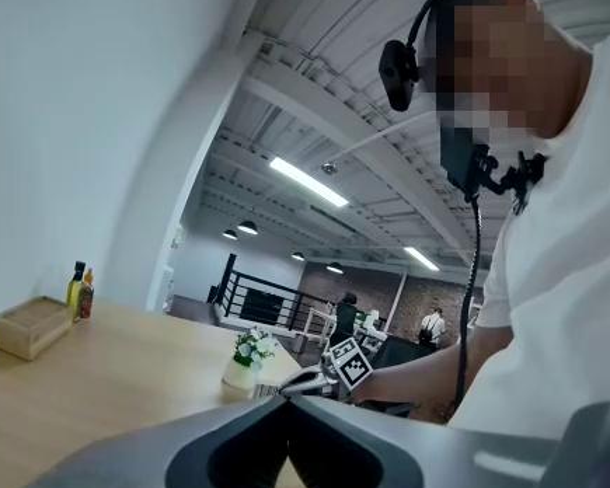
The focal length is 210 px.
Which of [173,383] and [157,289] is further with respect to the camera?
[157,289]

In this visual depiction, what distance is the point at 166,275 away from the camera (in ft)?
5.934

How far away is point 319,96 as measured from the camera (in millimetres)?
1918

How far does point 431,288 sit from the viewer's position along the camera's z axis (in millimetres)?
4015

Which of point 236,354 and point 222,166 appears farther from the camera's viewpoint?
point 222,166

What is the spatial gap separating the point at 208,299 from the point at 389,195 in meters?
4.306

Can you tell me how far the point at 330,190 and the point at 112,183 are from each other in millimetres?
2358

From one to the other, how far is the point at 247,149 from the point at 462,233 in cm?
391.5

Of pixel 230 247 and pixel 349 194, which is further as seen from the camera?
pixel 230 247

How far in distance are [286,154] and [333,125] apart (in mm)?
1551

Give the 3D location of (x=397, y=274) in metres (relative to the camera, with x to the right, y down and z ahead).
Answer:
(1.970, 0.590, 4.355)

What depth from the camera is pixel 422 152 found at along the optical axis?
2.397 m

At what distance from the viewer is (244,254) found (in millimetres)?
4884

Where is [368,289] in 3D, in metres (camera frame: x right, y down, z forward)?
(1.372, 0.950, 4.450)

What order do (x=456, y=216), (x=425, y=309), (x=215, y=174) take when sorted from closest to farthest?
(x=456, y=216)
(x=425, y=309)
(x=215, y=174)

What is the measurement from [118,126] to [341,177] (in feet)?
10.349

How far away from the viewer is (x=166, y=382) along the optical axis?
0.399 meters

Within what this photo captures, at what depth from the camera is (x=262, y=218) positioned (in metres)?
5.088

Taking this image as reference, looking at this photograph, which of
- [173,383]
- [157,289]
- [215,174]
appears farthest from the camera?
[215,174]

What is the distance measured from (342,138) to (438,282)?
137.62 inches

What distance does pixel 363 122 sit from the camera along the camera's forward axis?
2193 millimetres

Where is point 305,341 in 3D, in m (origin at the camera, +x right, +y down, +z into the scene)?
(0.023, 1.564, 3.179)

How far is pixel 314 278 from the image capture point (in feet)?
16.493
